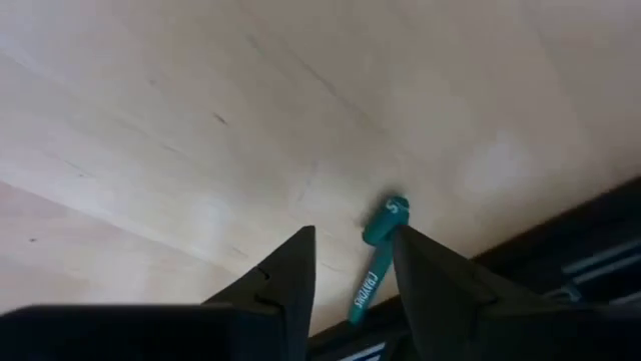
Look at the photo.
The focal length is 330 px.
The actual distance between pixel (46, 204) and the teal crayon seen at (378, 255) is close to 5.1 inches.
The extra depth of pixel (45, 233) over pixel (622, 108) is 0.8 inches.
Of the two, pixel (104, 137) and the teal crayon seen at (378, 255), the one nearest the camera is pixel (104, 137).
